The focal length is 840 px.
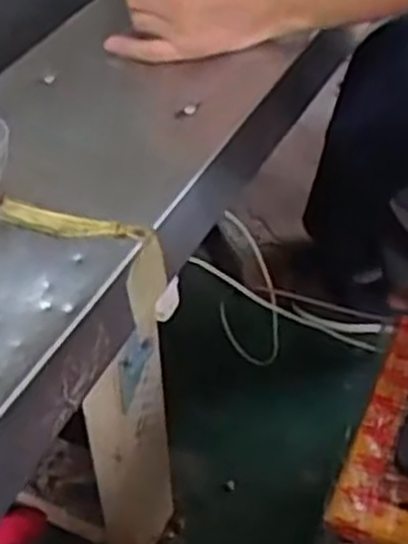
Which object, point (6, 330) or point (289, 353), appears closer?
point (6, 330)

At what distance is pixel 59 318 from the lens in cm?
47.1

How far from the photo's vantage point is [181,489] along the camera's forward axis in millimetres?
1186

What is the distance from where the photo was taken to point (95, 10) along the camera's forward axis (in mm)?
687

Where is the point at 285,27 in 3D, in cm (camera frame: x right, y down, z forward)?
(6.7, -20.3, 69.9)

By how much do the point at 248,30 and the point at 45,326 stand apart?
1.163ft

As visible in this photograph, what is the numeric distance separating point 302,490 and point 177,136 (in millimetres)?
695

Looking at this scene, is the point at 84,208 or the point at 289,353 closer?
the point at 84,208

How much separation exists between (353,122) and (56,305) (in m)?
0.72

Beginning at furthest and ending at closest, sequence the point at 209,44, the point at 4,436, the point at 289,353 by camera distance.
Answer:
the point at 289,353, the point at 209,44, the point at 4,436

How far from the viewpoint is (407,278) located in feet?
3.82

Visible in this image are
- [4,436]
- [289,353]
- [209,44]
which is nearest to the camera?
[4,436]

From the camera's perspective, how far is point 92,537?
1091 mm

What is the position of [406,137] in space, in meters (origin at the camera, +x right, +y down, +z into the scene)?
(0.267, -0.179, 1.136)

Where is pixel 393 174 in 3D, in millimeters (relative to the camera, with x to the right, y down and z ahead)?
(265, -138, 1203)

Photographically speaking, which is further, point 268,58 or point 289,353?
point 289,353

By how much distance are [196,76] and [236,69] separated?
0.04 m

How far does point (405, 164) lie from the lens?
3.875ft

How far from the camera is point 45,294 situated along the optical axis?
487 mm

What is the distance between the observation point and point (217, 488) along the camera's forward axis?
1212 mm

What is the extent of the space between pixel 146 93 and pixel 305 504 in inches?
28.92

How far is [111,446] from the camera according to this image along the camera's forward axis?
0.91 meters

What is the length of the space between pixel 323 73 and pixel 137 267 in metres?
0.32
